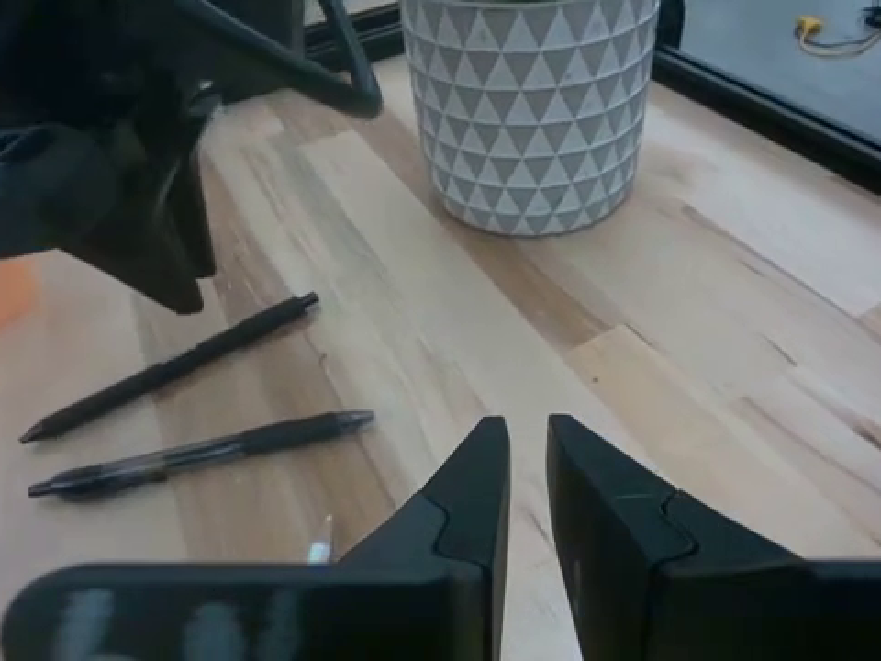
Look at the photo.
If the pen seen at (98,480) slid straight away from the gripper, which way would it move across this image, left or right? Left.
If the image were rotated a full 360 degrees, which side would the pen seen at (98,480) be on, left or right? Left.
